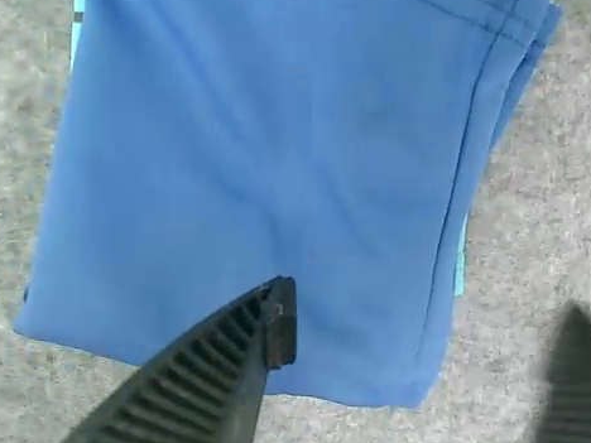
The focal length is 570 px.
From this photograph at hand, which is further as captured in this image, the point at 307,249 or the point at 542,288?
the point at 542,288

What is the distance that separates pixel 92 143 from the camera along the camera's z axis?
0.183 metres

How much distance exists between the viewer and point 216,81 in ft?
0.581

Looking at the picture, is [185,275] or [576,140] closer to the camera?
[185,275]

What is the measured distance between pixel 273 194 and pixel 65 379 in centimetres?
12.8

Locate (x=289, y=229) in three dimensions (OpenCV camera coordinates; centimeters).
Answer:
(-0.2, 0.3, 19.0)

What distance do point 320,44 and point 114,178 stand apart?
78 millimetres

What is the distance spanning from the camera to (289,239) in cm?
19.0

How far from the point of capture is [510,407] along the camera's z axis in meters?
0.265

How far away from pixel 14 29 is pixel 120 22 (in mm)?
56

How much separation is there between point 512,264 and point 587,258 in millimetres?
35

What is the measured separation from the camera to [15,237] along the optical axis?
0.228 meters

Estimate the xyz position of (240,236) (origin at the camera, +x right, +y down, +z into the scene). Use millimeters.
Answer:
(-18, 5, 190)

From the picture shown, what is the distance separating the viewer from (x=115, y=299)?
0.195 metres

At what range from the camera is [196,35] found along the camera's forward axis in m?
0.172

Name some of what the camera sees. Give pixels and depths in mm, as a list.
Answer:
- blue shirt [291, 116]: 181 mm

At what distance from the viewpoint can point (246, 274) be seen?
188 mm

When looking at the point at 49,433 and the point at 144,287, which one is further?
the point at 49,433
